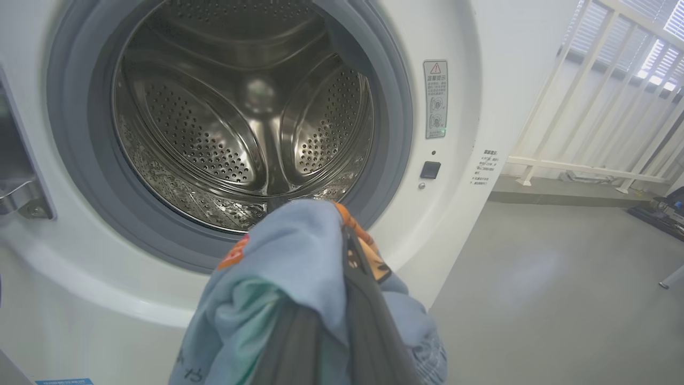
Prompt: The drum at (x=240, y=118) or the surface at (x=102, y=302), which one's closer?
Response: surface at (x=102, y=302)

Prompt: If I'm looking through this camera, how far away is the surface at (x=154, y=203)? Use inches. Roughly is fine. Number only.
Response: 11

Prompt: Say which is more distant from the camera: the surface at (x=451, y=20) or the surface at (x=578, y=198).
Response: surface at (x=578, y=198)

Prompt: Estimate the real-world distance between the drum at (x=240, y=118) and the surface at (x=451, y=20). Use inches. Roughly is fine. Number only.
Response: 17

